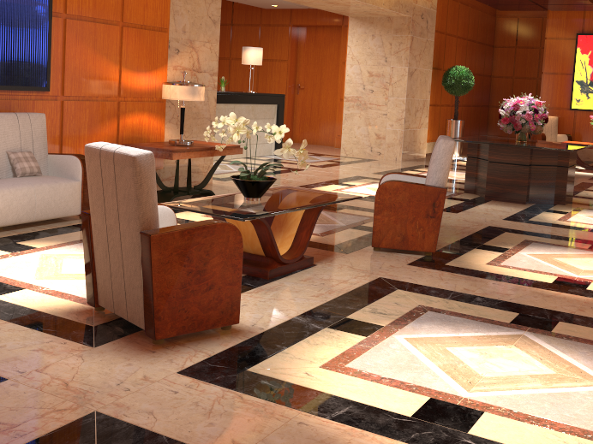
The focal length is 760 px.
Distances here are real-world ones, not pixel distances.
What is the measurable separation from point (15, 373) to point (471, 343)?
90.5 inches

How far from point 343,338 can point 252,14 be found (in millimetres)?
14252

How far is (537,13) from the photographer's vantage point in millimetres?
19457

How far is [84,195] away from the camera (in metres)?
6.77

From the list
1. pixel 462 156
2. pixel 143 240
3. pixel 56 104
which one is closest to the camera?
pixel 143 240

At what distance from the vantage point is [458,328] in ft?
14.4

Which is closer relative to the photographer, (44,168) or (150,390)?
(150,390)

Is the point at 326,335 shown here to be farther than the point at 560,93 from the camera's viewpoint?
No

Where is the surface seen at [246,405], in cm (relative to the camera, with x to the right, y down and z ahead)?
(-21, 75, 319)

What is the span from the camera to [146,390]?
3274mm

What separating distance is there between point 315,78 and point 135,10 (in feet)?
30.6

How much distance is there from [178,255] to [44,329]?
83cm

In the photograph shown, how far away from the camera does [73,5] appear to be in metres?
7.25

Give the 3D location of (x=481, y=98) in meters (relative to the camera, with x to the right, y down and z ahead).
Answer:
(4.81, -3.21, 19.65)

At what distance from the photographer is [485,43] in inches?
763

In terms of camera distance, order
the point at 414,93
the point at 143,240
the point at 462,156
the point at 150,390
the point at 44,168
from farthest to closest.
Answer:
the point at 462,156 > the point at 414,93 > the point at 44,168 > the point at 143,240 > the point at 150,390

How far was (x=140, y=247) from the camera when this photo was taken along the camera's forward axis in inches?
146

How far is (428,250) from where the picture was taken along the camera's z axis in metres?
6.20

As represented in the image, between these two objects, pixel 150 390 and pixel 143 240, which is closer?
pixel 150 390

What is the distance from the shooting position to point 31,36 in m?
6.82

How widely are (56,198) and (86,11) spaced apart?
2.12 m

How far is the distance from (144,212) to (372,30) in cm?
1155

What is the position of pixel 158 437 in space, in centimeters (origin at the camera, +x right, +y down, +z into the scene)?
(-51, 79, 287)
